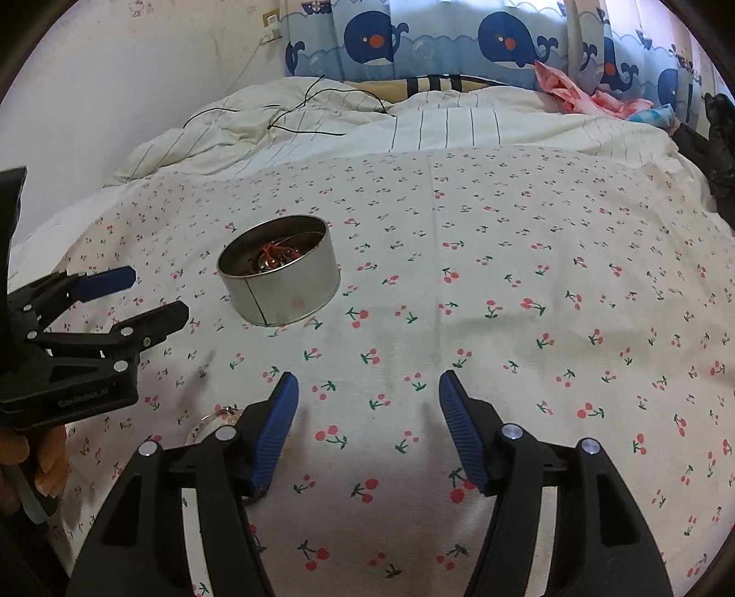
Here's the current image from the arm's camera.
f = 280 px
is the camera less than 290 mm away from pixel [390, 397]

yes

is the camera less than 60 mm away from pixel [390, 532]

no

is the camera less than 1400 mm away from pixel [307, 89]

yes

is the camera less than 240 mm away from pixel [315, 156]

no

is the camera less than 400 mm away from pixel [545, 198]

yes

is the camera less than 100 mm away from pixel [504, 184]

no

